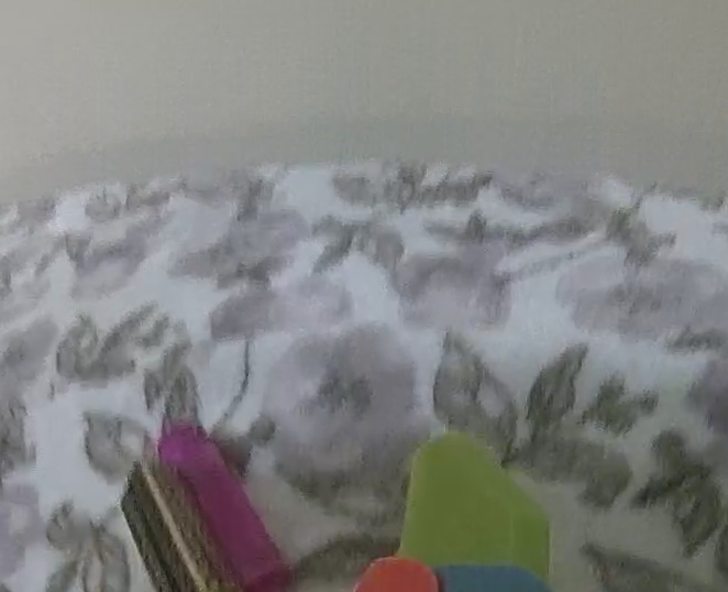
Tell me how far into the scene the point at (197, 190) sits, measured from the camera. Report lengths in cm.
44.3 cm

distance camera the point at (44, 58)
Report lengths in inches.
19.4 in

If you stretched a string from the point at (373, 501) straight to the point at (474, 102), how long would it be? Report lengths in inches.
10.1 in

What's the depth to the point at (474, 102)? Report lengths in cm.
38.0 cm

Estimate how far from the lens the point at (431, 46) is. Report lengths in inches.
14.7 in

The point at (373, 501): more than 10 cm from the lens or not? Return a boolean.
true

